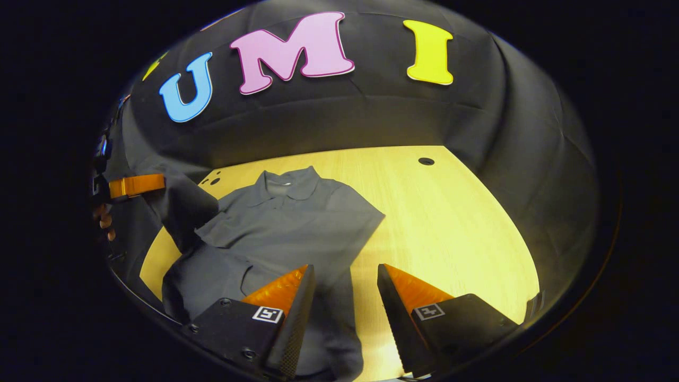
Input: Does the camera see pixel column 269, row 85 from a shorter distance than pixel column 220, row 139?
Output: yes
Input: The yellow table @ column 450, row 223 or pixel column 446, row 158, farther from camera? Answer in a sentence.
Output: Of the two, the yellow table @ column 450, row 223 and pixel column 446, row 158, the farther is pixel column 446, row 158.
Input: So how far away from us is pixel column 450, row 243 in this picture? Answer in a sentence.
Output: Along the camera's viewing axis, pixel column 450, row 243 is 10.0 inches out.
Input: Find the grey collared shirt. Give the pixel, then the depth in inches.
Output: column 297, row 223, 13.7 inches
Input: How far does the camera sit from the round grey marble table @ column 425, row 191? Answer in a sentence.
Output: This image doesn't seem to have a round grey marble table in it.
